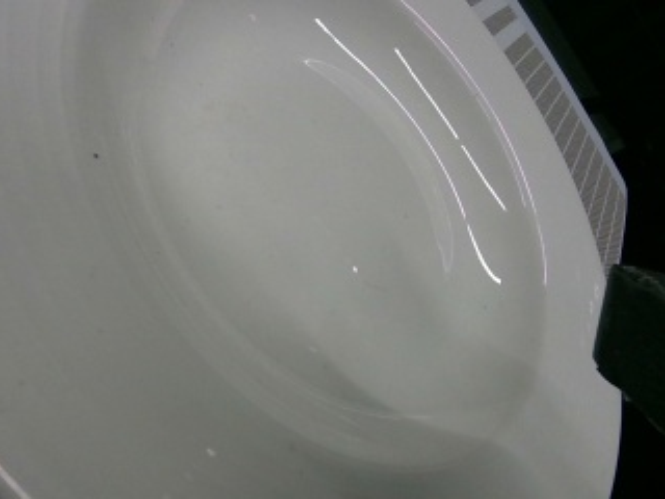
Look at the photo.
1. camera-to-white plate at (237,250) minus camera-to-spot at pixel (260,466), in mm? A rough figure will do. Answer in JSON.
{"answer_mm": 44}
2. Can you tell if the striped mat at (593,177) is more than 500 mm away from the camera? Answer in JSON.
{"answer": false}
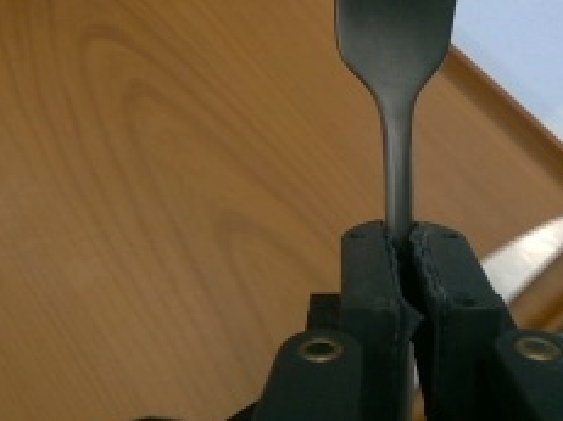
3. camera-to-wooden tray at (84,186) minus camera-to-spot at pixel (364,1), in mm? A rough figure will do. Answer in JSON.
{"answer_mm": 152}
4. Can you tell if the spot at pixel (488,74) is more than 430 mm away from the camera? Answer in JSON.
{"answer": false}
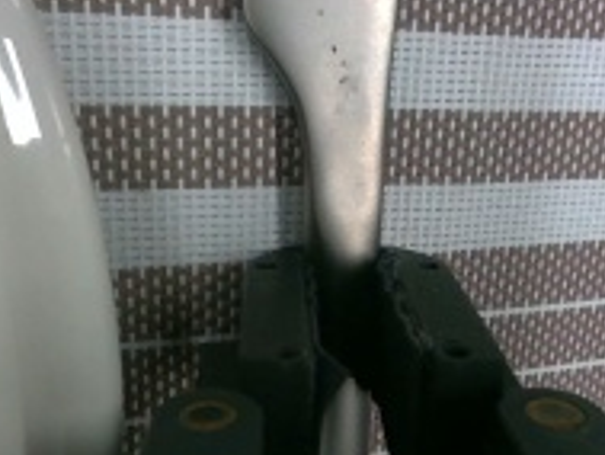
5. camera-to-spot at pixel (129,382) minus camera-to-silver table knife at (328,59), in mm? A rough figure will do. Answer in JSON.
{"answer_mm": 21}
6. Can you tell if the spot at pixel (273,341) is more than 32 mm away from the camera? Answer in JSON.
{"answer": true}
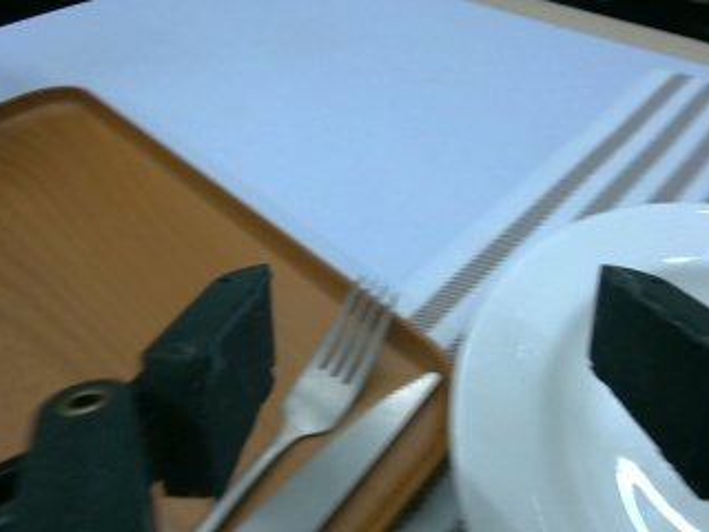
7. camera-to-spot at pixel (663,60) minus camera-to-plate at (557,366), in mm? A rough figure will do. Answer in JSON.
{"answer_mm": 186}
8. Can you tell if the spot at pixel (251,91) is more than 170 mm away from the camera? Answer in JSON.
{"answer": true}
